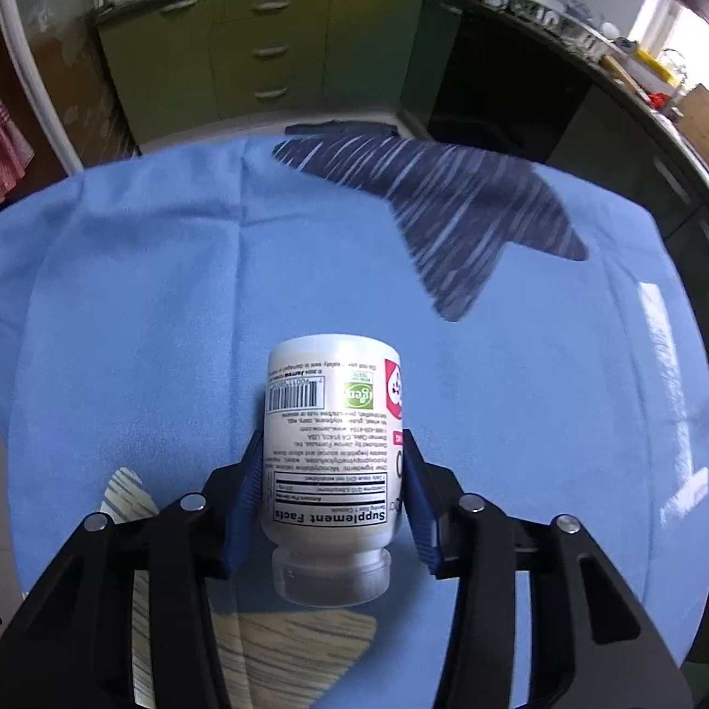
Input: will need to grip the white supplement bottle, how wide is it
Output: The width across the white supplement bottle works out to 43 millimetres.
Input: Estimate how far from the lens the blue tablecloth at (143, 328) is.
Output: Relative to the camera, the blue tablecloth sits at a depth of 156 millimetres.
